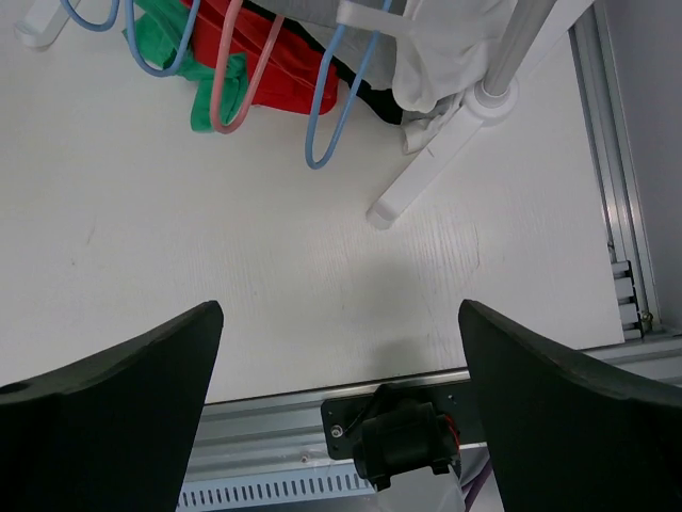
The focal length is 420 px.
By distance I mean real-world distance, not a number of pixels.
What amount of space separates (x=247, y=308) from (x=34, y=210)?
314mm

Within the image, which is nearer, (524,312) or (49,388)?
(49,388)

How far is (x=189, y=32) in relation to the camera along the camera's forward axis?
0.409m

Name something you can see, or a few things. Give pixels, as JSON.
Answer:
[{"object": "blue hanger", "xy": [314, 115]}, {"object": "pink hanger", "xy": [221, 80]}]

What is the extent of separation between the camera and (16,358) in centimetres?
54.4

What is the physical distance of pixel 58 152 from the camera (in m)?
0.530

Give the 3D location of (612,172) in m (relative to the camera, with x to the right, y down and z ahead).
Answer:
(0.303, -0.100, 0.462)

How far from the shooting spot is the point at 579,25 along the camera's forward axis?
17.99 inches

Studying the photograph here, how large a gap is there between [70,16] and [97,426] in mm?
603

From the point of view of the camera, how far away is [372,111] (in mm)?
482

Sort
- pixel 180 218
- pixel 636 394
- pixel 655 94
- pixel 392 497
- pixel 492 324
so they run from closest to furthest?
1. pixel 636 394
2. pixel 492 324
3. pixel 392 497
4. pixel 655 94
5. pixel 180 218

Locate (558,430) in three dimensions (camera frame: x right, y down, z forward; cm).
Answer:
(4.3, 3.4, 8.2)

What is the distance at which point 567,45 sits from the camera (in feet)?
1.468

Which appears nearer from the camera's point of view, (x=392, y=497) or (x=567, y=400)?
(x=567, y=400)

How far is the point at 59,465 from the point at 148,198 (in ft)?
1.650

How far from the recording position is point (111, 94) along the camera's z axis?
1.704ft

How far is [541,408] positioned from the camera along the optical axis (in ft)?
0.293

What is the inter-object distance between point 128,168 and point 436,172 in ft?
1.240
